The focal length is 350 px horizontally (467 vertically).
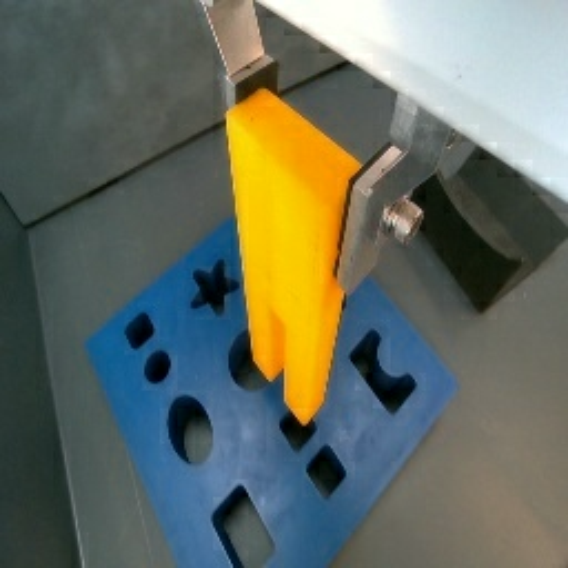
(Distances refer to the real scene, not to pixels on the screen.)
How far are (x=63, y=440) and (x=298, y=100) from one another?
0.416m

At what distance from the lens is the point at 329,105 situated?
48.3cm

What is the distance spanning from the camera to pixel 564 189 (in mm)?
62

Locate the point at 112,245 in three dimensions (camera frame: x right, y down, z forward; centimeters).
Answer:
(-19.4, -3.6, 40.6)

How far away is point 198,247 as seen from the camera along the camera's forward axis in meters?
0.340

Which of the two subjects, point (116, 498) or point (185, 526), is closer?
point (185, 526)

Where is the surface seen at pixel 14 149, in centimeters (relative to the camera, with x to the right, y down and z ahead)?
(-30.4, -11.9, 39.7)

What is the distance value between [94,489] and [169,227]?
219mm

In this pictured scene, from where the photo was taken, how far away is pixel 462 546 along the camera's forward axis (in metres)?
0.279

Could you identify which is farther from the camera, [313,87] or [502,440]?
[313,87]

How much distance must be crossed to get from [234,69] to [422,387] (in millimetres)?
235

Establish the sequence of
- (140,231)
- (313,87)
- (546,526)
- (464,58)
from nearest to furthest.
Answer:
(464,58), (546,526), (140,231), (313,87)

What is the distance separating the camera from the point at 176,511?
0.252m

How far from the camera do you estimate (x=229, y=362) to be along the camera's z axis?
0.299 meters

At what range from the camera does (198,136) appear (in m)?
0.465

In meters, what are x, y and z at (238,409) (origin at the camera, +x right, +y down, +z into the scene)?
(-0.031, 0.074, 0.279)

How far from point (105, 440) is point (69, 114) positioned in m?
0.289

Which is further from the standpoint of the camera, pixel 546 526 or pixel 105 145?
pixel 105 145

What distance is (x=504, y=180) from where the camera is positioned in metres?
0.387

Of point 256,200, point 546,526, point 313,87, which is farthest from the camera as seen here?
point 313,87

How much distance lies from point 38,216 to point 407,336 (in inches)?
16.93

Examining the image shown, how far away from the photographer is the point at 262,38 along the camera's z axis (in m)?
0.463

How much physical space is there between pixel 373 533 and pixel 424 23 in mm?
295
